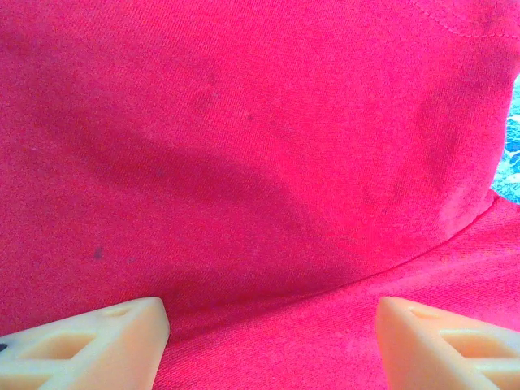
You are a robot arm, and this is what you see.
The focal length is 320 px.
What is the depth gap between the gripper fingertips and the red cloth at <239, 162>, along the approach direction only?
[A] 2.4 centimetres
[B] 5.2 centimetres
[A] 2.4 centimetres
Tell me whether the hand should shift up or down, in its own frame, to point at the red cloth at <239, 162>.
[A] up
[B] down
[A] up
